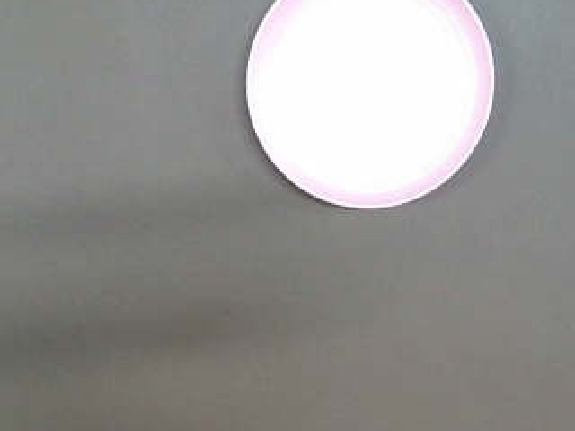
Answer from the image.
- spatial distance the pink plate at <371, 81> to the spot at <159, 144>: 184mm
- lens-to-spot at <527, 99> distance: 579mm
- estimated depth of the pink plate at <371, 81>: 571mm
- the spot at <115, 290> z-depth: 615mm
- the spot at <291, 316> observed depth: 616mm
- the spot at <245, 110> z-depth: 586mm
